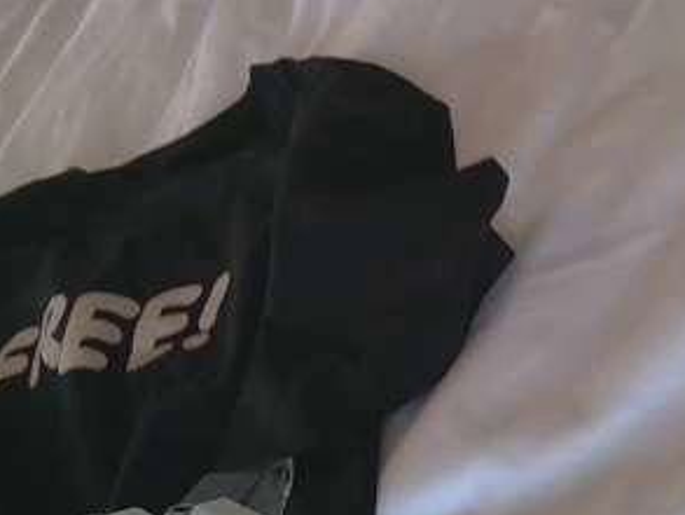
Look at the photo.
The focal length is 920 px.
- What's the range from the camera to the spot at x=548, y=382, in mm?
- Somewhere near 329 mm.
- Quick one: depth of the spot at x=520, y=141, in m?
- Its depth is about 0.436 m.
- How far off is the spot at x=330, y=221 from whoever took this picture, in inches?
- It's 16.3 in away.
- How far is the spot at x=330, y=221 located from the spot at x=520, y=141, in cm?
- The distance is about 10.1 cm.
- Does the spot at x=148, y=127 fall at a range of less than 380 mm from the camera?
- no
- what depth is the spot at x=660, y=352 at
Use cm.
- About 30.8 cm.
